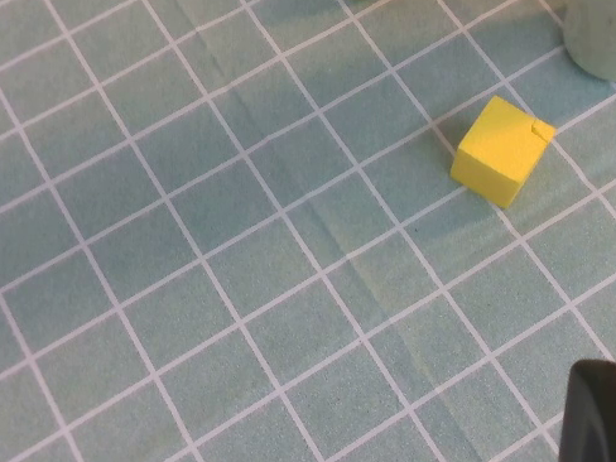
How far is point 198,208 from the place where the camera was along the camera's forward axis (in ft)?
1.324

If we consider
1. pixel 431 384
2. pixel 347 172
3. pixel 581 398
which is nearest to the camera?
pixel 581 398

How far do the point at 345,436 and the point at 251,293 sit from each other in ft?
0.273

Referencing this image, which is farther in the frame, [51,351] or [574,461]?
[51,351]

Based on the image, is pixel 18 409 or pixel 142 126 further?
pixel 142 126

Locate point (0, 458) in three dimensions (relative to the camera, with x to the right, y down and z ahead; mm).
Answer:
(-143, 107, 368)

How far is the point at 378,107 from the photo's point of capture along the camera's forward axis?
1.365ft

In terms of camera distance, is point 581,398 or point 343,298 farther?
point 343,298

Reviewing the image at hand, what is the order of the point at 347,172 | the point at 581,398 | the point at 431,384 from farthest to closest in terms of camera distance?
the point at 347,172
the point at 431,384
the point at 581,398

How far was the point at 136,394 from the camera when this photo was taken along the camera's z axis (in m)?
0.375

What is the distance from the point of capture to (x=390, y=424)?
36.3 cm

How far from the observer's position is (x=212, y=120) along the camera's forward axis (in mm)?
419

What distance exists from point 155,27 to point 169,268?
0.144 m

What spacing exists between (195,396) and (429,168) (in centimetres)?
16.6

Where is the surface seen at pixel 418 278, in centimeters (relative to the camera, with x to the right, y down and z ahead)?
(5.6, 2.4, 38.5)

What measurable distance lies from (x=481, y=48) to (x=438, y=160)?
2.86 inches

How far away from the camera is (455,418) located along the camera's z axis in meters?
0.362

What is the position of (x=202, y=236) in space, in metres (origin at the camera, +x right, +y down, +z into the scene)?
(-0.054, 0.003, 0.398)

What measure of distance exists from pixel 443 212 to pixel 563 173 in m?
0.067

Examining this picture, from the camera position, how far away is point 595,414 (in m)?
0.099

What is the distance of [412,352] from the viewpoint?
37.3cm

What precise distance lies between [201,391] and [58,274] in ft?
0.315

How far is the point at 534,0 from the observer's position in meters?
0.432
